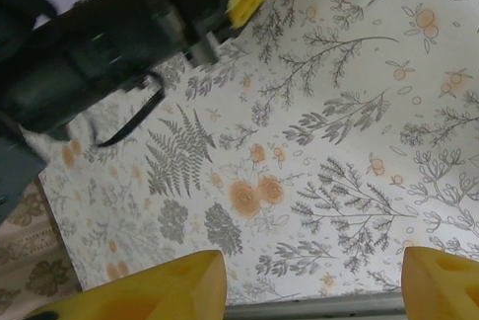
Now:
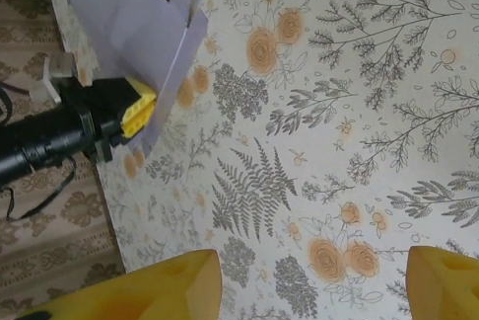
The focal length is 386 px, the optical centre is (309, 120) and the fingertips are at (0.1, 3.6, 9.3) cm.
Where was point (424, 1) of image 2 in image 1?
out of view
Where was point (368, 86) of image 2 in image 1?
[259, 44]
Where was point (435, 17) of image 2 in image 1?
out of view
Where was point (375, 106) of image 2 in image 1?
[265, 59]
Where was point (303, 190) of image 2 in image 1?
[220, 142]
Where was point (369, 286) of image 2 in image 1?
[278, 212]
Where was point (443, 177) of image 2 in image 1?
[318, 107]
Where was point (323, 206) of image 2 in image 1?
[237, 152]
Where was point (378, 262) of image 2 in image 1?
[283, 189]
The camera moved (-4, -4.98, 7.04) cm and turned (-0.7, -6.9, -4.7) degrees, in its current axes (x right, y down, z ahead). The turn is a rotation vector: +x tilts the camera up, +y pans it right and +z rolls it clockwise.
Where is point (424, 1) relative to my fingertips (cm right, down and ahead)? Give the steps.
In image 1: out of view, so can't triangulate
Depth ≈ 24.3 cm
Right of the camera = (x - centre x) * depth / focal length = (424 - 309) * 24.3 / 386 = 7.2 cm
Down from the camera = (y - centre y) * depth / focal length = (1 - 120) * 24.3 / 386 = -7.5 cm
From the fingertips = (right, down, depth) - fingertips = (7.2, -7.5, 24.3) - (0.1, 3.6, 9.3) = (7.1, -11.1, 15.0) cm
Would the fingertips close on that exact spot? no
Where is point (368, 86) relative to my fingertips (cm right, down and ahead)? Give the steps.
In image 1: (259, 44)
Lens distortion: small
Without the rotation = (259, 44) rotated by (0.7, 6.9, 4.7) degrees = (312, 38)
Parallax in x = 312 - 368 = -56 px
Pixels from centre = 312 - 309 = 3 px
Depth = (focal length * move right - pixels from centre * move ahead) / parallax = (386 * (-4) - 3 * 7.04) / (-56) = (-1544 - 21.12) / (-56) = -1565.12 / (-56) = 27.9 cm
Right of the camera = (x - centre x) * depth / focal length = (368 - 309) * 27.9 / 386 = 4.3 cm
Down from the camera = (y - centre y) * depth / focal length = (86 - 120) * 27.9 / 386 = -2.5 cm
From the fingertips = (right, down, depth) - fingertips = (4.3, -2.5, 27.9) - (0.1, 3.6, 9.3) = (4.2, -6.1, 18.6) cm
Would the fingertips close on that exact spot? no
